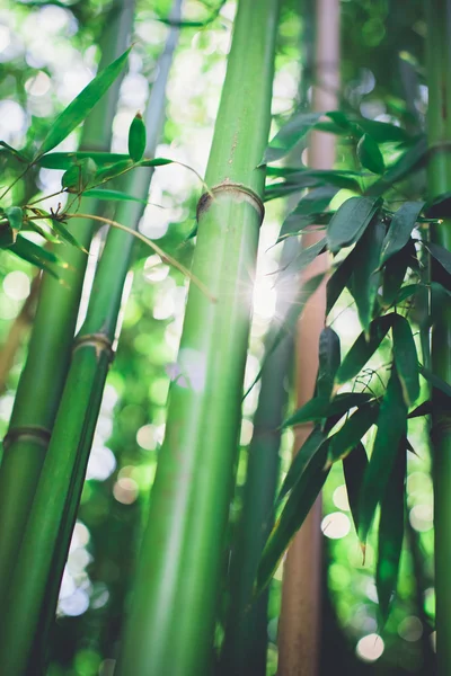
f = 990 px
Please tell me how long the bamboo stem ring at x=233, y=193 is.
49 millimetres

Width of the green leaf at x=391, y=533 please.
20 millimetres

